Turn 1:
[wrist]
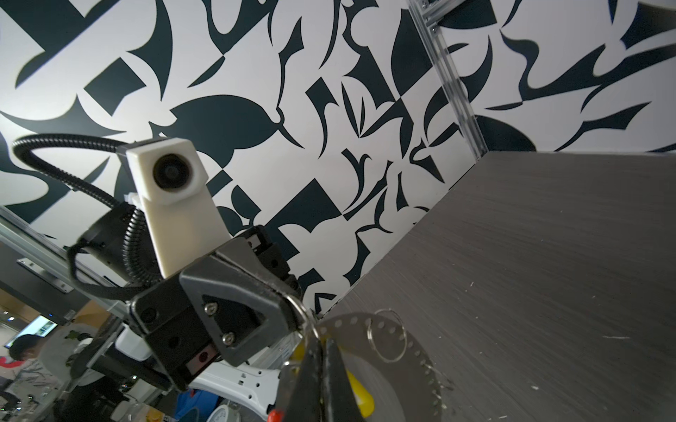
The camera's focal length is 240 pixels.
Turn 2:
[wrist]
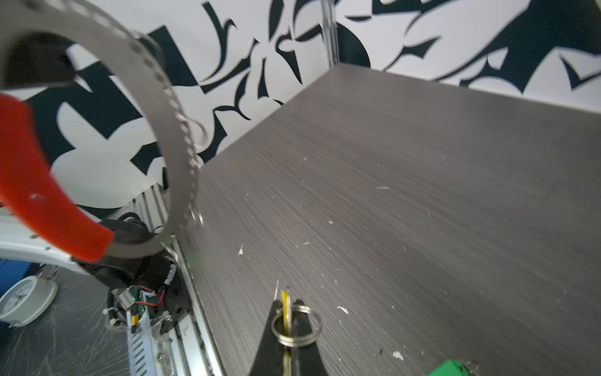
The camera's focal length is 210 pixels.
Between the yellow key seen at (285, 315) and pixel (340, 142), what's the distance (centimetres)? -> roughly 46.9 centimetres
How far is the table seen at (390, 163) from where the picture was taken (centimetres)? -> roughly 42.3 centimetres
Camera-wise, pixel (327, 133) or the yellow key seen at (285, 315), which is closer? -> the yellow key seen at (285, 315)
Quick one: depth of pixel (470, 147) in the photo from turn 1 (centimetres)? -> roughly 78.2 centimetres
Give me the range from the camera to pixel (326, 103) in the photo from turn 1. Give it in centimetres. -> roughly 62.5 centimetres
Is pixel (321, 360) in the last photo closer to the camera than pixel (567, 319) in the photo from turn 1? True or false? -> true
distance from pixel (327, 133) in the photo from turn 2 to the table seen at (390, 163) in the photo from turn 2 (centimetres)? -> roughly 17.7 centimetres
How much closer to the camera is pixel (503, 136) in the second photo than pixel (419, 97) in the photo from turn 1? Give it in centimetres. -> 31.0 centimetres
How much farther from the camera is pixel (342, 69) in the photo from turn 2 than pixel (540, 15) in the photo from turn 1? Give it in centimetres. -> 26.2 centimetres
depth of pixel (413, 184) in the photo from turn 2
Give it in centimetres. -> roughly 38.0 centimetres
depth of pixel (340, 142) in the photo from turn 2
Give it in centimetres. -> roughly 50.5 centimetres
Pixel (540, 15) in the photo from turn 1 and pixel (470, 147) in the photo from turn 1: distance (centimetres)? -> roughly 36.6 centimetres
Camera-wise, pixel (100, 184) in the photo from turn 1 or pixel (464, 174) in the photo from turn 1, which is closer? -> pixel (100, 184) in the photo from turn 1
